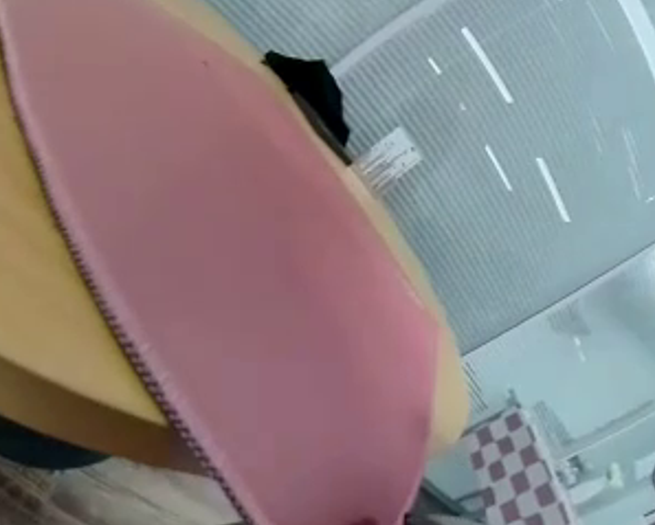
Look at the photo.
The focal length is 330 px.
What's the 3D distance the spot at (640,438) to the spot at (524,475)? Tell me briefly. Looks like 118.7 cm.
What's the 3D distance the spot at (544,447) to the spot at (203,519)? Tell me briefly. Looks like 118.5 cm.
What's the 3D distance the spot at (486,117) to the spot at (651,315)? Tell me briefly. Looks like 109.0 cm.
